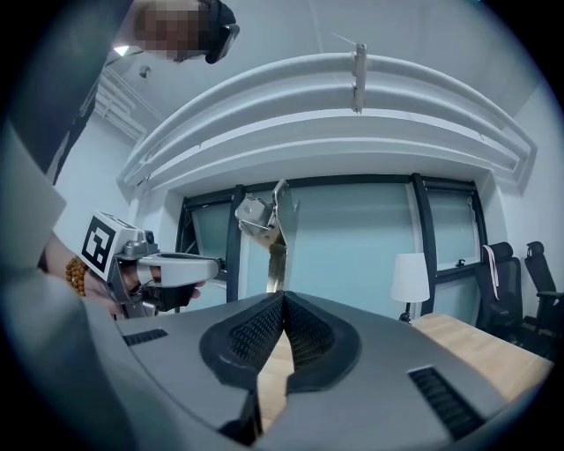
What's the camera depth reading for the point at (201, 214)? No need to be exact.
Answer: 160 cm
Is it more than 200 cm from the camera to the point at (360, 175)? Return a boolean.
Answer: False
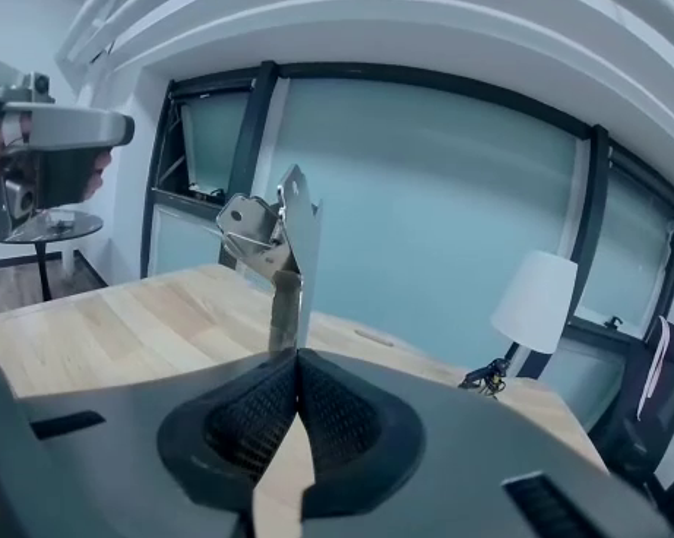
What's the camera depth reading for the point at (323, 144)? No need to be exact.
Answer: 97 cm
Is it more than 56 cm from the camera to the point at (104, 262)? Return a boolean.
Answer: True
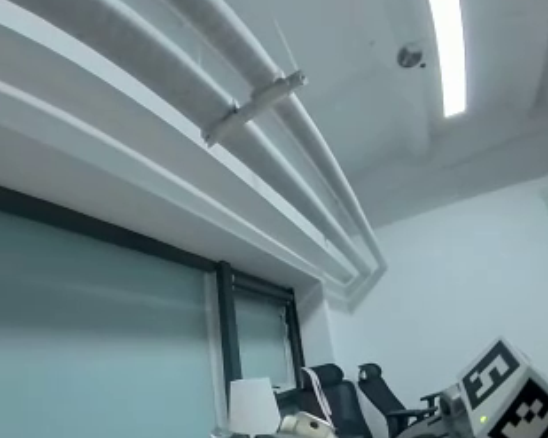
What's the camera depth reading for the point at (398, 325)? No need to be exact.
Answer: 248 cm
Is it more than 140 cm from the camera to the point at (412, 197)? Return a boolean.
Answer: True
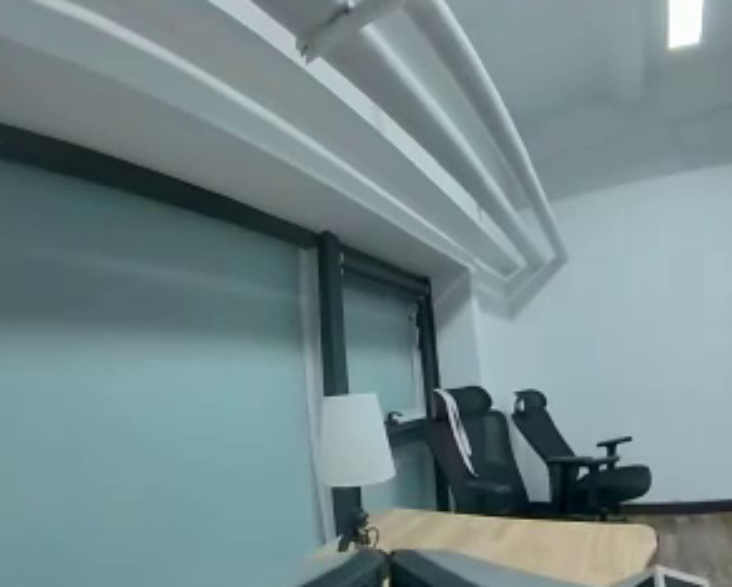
What's the camera depth reading for the point at (557, 415)? No need to be exact.
Answer: 246 cm
Is it more than 130 cm from the camera to the point at (467, 533)? Return a boolean.
Answer: False
